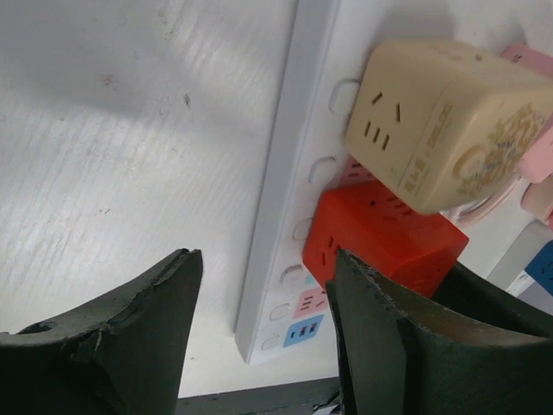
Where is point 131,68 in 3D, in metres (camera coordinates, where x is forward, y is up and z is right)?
(0.156, 0.058, -0.060)

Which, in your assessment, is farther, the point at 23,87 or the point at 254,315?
the point at 254,315

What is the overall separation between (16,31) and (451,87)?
0.511 ft

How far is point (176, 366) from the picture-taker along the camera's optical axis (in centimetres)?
12.1

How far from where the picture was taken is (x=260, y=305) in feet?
0.842

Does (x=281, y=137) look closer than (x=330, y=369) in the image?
Yes

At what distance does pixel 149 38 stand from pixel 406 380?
149 millimetres

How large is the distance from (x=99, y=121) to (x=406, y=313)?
14.5cm

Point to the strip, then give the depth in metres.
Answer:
[286,217], 0.212 metres

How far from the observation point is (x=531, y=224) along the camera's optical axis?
19.86 inches

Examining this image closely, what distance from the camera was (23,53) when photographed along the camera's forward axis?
0.445ft

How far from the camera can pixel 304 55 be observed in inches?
6.70

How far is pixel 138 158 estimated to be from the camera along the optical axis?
0.183 m

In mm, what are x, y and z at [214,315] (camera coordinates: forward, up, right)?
(300, -84, -50)

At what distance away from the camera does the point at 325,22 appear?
0.511 ft

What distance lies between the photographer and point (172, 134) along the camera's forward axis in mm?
183

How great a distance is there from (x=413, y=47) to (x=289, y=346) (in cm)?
24.7

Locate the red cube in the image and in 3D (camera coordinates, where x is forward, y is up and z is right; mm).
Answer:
(382, 234), at (188, -12, 51)

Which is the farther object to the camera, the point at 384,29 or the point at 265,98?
the point at 265,98
